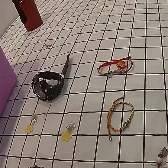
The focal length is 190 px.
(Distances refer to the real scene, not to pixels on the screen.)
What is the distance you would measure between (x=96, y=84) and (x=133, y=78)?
0.07m

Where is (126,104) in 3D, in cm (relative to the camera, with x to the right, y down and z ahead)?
(7.7, 3.8, 32.9)

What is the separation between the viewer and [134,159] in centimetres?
25.5

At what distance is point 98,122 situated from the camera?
1.057 ft

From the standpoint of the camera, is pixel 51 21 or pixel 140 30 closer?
pixel 140 30

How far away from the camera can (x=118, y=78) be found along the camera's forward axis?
378mm

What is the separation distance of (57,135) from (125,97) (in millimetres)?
145

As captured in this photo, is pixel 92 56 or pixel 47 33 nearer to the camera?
pixel 92 56

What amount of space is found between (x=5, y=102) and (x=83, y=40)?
0.857 feet

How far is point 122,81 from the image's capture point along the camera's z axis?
14.56 inches

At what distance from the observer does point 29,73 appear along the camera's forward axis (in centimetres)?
50.3

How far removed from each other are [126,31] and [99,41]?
0.263ft

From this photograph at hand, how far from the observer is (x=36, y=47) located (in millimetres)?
589

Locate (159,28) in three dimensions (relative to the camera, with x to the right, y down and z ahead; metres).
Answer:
(0.192, -0.161, 0.471)

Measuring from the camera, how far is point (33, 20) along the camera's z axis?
0.69 meters

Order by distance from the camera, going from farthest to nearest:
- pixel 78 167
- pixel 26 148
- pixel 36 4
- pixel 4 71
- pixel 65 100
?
pixel 36 4
pixel 4 71
pixel 65 100
pixel 26 148
pixel 78 167

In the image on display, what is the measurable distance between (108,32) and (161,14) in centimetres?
18.2

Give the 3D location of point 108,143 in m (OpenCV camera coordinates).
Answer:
(0.039, 0.096, 0.289)

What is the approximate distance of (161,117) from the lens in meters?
0.29

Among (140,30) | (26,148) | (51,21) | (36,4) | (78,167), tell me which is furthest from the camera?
(36,4)

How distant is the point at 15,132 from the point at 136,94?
264mm

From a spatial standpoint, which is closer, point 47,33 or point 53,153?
point 53,153

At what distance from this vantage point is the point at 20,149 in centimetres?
34.3
